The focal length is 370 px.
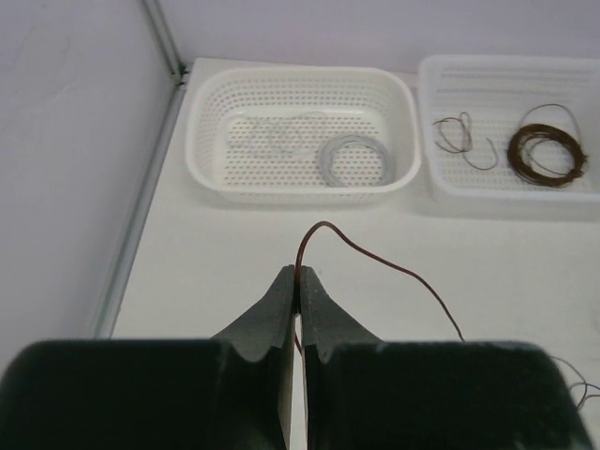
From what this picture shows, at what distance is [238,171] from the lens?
63.5 cm

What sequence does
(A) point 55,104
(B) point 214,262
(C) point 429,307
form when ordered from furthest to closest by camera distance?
(B) point 214,262, (C) point 429,307, (A) point 55,104

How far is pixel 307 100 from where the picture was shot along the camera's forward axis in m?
0.664

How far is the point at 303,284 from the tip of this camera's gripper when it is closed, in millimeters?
32

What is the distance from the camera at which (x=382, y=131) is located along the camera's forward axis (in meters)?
0.646

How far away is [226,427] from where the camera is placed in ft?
0.119

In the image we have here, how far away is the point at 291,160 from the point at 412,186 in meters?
0.213

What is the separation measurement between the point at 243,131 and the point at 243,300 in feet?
1.017

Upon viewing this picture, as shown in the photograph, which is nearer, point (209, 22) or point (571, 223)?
point (571, 223)

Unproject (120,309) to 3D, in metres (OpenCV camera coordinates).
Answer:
(-0.256, 0.113, 0.556)

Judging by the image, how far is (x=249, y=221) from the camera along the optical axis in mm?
601

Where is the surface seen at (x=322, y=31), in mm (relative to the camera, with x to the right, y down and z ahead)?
(61, -364, 643)

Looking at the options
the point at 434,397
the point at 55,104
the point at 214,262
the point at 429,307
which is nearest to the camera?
the point at 434,397

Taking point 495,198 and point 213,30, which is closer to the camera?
point 495,198

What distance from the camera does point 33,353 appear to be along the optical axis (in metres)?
0.033

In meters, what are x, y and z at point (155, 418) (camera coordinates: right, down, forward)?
(-0.010, 0.014, 0.029)

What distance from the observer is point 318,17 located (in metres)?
0.619

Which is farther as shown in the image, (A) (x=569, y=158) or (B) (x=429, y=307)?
(A) (x=569, y=158)

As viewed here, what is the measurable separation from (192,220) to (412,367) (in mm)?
601

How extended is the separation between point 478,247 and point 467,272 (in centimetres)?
4.9

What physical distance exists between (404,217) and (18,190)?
0.531m

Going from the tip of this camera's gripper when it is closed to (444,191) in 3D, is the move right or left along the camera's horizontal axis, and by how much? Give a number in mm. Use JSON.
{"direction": "right", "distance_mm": 216}

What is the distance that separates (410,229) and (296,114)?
295mm

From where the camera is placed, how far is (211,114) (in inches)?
24.97

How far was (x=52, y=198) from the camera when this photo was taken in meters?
0.479

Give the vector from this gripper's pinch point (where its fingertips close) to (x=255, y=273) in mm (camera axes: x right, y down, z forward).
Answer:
(-52, 42, 417)

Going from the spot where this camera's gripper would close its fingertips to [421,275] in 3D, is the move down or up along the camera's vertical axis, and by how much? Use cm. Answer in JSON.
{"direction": "down", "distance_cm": 4.5}
